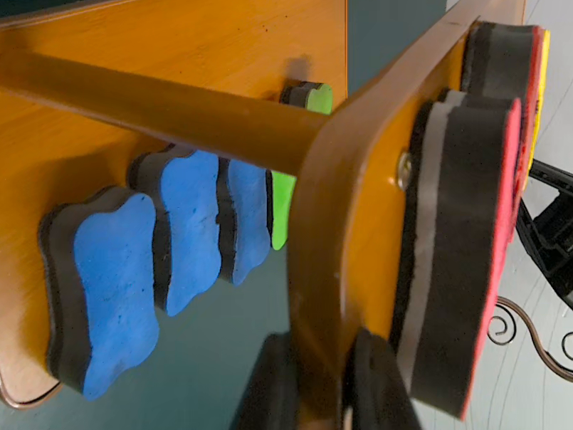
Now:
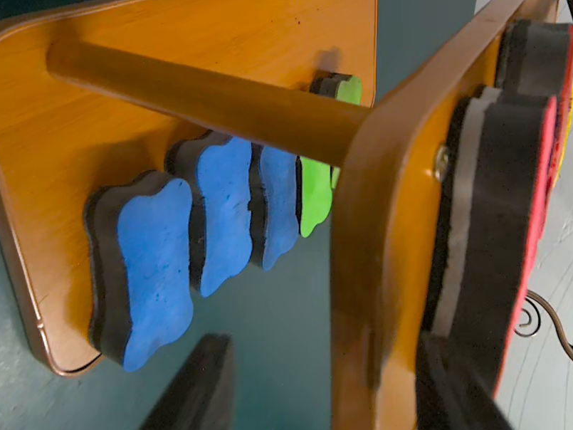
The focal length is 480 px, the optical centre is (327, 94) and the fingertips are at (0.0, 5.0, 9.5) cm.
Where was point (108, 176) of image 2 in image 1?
[65, 193]
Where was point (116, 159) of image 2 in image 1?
[73, 175]
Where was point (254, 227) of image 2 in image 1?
[223, 241]
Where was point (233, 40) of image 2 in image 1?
[197, 49]
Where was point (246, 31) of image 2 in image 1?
[211, 40]
